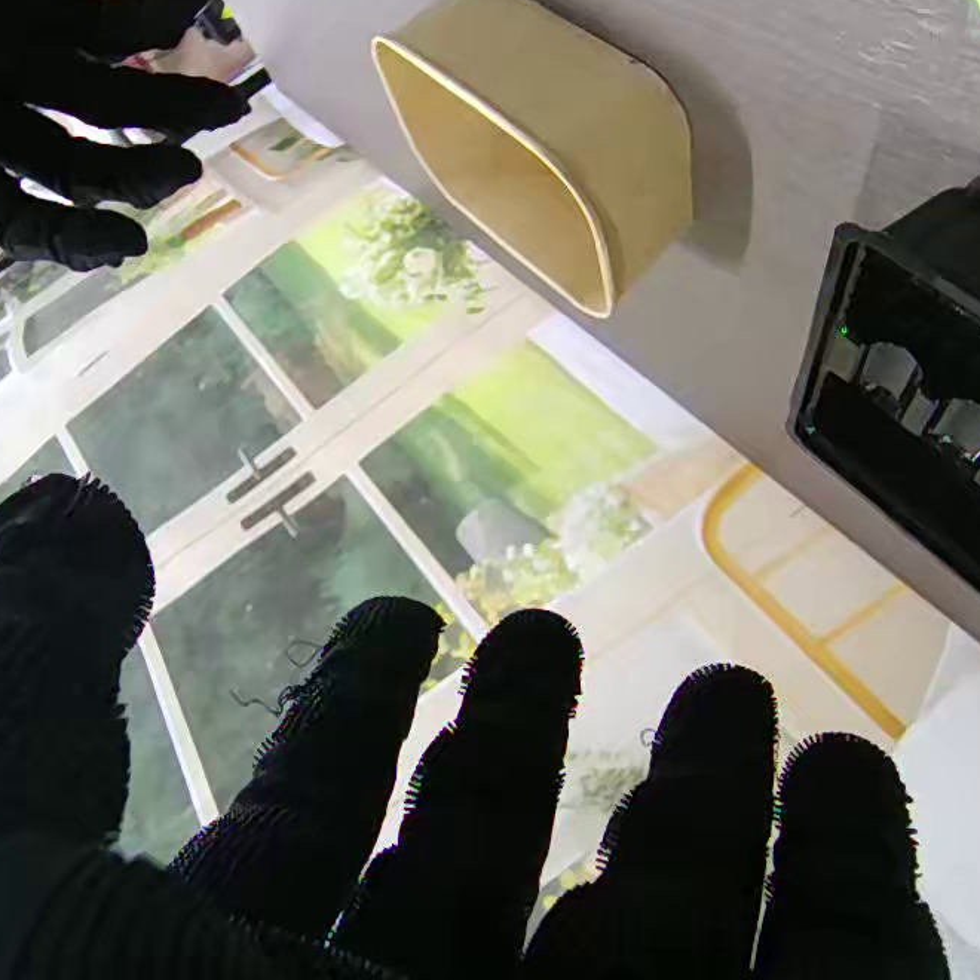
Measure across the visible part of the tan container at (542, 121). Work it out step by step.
Real size ~ 15.5 cm
Opposite edges: (417, 15), (670, 242)
Size in the image = sqrt((670 - 417)**2 + (242 - 15)**2) = 340 px
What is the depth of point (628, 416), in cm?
57.5
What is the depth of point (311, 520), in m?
0.626
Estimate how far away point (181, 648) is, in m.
0.612
